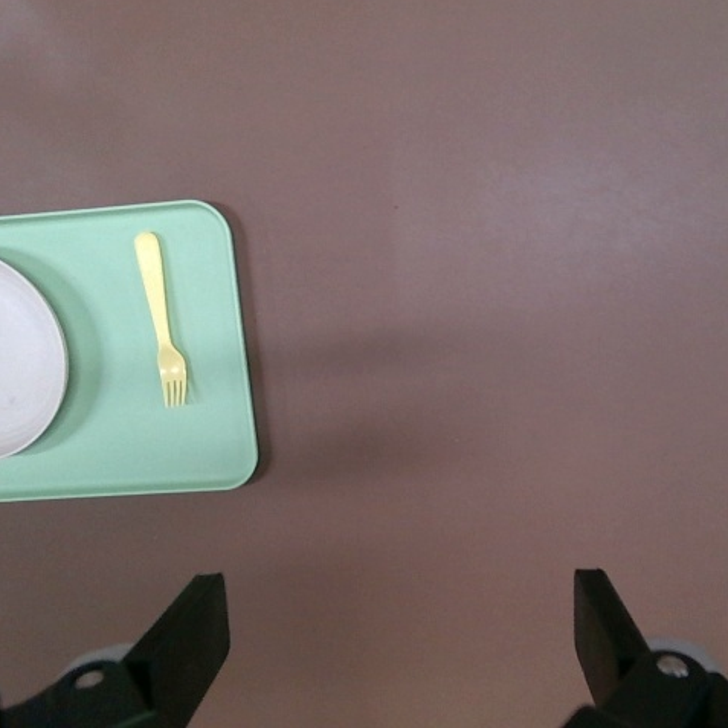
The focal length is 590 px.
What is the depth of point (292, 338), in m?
0.535
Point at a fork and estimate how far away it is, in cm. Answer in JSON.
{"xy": [162, 316], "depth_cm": 53.4}
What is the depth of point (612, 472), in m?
0.539
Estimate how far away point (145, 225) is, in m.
0.524
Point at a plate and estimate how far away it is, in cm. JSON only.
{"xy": [0, 354], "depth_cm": 54.7}
